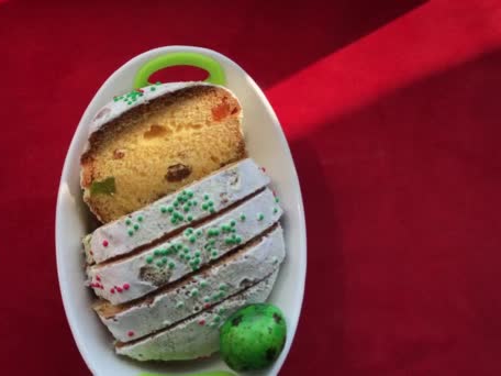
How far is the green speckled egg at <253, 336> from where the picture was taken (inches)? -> ~18.9 inches.
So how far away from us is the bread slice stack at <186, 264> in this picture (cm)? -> ~49.3 centimetres.
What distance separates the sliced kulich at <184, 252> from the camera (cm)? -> ~49.2 centimetres.
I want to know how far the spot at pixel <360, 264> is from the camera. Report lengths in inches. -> ~22.4 inches.
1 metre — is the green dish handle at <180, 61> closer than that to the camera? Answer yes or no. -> Yes.
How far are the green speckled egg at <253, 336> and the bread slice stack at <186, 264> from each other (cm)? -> ~4.3 centimetres.
